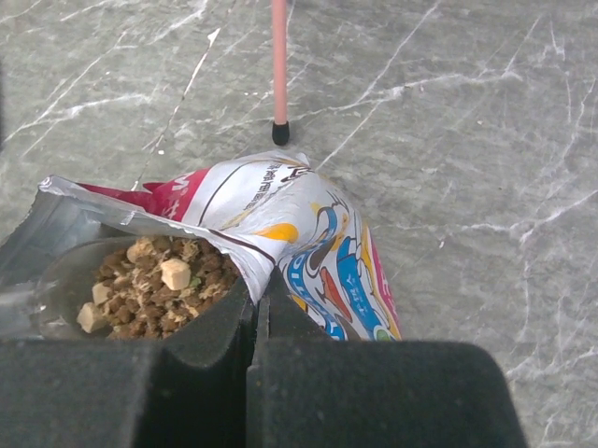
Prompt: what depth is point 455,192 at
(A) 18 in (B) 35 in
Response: A

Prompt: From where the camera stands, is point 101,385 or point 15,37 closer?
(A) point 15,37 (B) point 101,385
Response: B

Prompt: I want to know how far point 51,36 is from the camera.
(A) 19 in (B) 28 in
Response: A

